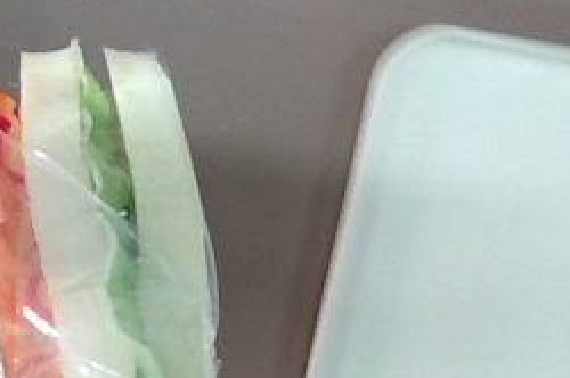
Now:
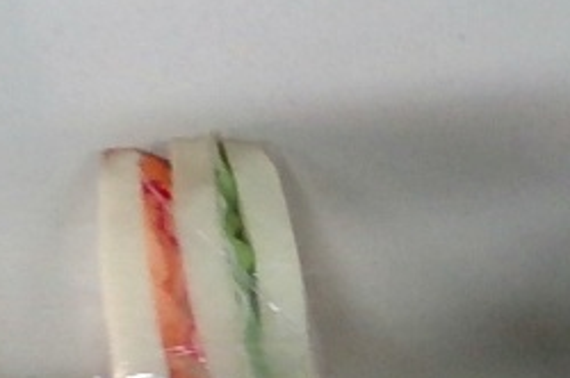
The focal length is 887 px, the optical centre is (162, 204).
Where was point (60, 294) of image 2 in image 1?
[401, 268]
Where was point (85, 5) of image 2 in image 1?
[474, 119]
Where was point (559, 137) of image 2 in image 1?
out of view
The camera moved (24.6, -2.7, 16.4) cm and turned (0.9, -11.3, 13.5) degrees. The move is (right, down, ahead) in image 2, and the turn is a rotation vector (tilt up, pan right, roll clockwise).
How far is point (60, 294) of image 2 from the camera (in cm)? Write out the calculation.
Match in image 1: (401, 268)
Lens distortion: small
Without the rotation = (401, 268) rotated by (-0.9, 11.3, -13.5) degrees = (612, 204)
Parallax in x = 612 - 60 = 552 px
Pixels from centre = 612 - 162 = 450 px
Depth = (focal length * move right - pixels from centre * move ahead) / parallax = (887 * 24.6 - 450 * 16.4) / 552 = (21820.2 - 7380) / 552 = 14440.2 / 552 = 26.2 cm
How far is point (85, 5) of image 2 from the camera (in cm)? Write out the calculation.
Match in image 1: (474, 119)
Lens distortion: small
Without the rotation = (474, 119) rotated by (-0.9, 11.3, -13.5) degrees = (655, 27)
Parallax in x = 655 - 85 = 570 px
Pixels from centre = 655 - 162 = 493 px
Depth = (focal length * move right - pixels from centre * move ahead) / parallax = (887 * 24.6 - 493 * 16.4) / 570 = (21820.2 - 8085.2) / 570 = 13735 / 570 = 24.1 cm
